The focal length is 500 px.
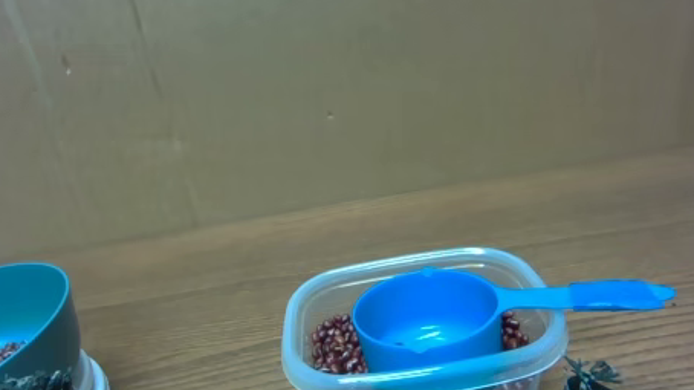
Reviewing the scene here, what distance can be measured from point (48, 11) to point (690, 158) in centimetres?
76.1

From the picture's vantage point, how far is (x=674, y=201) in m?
0.520

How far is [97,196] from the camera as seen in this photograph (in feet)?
2.033

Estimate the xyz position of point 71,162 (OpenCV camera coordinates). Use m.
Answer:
(-0.346, -0.040, 0.601)

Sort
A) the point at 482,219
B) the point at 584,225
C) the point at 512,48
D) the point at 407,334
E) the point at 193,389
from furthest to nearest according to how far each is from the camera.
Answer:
the point at 512,48 > the point at 482,219 > the point at 584,225 > the point at 193,389 > the point at 407,334

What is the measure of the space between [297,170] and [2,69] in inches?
14.29

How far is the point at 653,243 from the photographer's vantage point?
454 millimetres

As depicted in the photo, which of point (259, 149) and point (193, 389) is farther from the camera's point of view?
point (259, 149)

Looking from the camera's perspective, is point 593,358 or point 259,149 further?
point 259,149

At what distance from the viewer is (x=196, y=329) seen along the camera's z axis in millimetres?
434

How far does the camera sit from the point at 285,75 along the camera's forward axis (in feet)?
1.906

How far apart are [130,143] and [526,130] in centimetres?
48.7

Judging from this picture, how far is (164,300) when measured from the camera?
0.486 metres

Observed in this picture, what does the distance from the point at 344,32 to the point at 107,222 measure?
38.7cm

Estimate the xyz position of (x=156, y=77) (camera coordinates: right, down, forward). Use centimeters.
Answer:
(-22.2, -13.7, 57.2)

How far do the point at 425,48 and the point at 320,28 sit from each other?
0.122m

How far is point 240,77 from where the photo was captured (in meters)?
0.578

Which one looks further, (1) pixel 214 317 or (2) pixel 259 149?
(2) pixel 259 149

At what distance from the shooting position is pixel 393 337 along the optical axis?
1.093 feet

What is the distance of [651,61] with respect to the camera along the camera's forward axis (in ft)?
1.982

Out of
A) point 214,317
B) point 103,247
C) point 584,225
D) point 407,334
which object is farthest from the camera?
point 103,247

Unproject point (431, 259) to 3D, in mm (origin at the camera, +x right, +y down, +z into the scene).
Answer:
(59, 45, 349)

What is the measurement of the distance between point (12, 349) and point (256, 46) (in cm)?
38.6
